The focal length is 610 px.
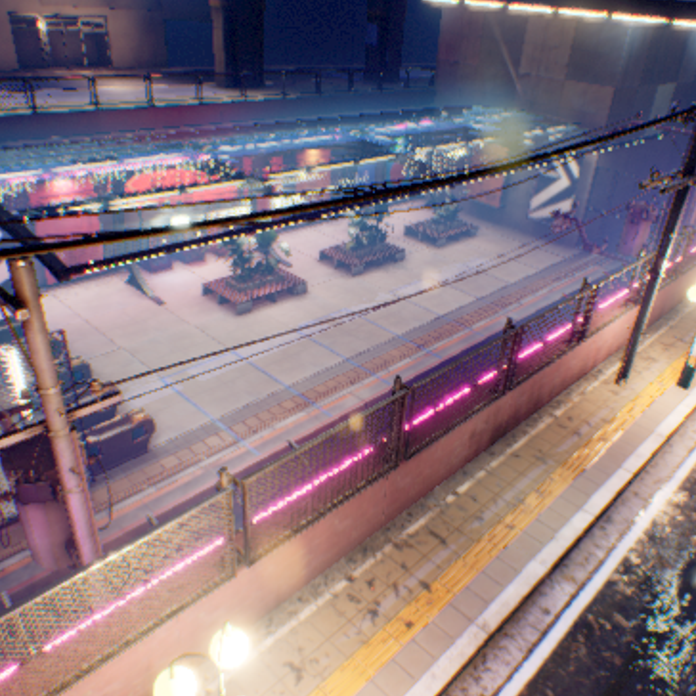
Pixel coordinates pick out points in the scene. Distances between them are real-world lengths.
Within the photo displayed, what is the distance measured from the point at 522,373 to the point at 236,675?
20.7 ft

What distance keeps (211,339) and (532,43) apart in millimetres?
25476

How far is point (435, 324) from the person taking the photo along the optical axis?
88.8ft

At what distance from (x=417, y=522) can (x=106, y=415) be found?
45.8 ft

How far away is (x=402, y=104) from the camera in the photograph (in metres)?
38.8

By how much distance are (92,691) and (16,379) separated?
10861 millimetres

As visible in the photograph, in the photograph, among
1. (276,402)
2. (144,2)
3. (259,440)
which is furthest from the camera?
(144,2)

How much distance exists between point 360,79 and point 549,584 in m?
53.6

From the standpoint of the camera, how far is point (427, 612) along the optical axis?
7.20 meters

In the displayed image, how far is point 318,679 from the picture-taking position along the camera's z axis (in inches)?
254

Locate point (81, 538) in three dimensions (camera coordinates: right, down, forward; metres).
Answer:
(-3.16, 2.29, 7.49)

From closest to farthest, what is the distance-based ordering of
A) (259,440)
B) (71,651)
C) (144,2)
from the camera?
1. (71,651)
2. (259,440)
3. (144,2)

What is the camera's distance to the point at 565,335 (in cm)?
1144

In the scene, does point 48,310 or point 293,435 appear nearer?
point 293,435

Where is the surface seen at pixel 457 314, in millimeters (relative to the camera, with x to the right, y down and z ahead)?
(5154, -1501, 28038)

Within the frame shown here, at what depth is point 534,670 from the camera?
6.82 m

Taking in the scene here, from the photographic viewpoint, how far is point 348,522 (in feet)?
25.0

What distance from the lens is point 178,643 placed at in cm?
613

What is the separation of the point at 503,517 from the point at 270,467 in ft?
13.7

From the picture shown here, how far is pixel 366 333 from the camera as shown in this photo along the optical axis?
1020 inches

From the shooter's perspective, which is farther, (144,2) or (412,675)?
(144,2)

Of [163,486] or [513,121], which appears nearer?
[163,486]

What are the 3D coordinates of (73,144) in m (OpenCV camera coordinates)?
(-11.11, -8.27, 26.04)
